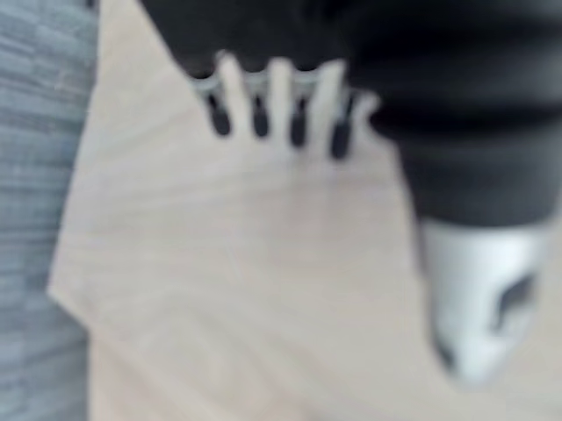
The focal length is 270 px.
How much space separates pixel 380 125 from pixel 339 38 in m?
0.024

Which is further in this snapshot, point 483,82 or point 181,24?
point 181,24

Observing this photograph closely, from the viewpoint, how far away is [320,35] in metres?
0.074

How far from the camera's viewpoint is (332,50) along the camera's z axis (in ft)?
0.252

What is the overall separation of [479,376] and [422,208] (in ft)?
0.206

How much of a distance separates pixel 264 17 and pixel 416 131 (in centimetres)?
5.0

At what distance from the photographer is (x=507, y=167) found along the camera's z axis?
56 mm

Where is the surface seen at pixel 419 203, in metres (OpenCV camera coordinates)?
(0.036, -0.006, 0.075)

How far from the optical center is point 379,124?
0.067 metres

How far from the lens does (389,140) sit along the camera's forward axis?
67 millimetres

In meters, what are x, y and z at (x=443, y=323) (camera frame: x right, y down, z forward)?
(0.050, 0.031, 0.087)

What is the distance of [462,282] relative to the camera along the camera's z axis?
0.076 meters

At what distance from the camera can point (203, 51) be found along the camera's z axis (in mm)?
90

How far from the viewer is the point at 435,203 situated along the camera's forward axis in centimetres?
7.0

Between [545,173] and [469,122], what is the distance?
2.0cm

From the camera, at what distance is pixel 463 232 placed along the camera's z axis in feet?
0.230

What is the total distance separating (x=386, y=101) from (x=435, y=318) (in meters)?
0.072

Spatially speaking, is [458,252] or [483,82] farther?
[458,252]

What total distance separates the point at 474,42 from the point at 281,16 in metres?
0.047

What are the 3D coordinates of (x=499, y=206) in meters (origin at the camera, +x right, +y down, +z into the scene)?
(0.048, -0.005, 0.061)
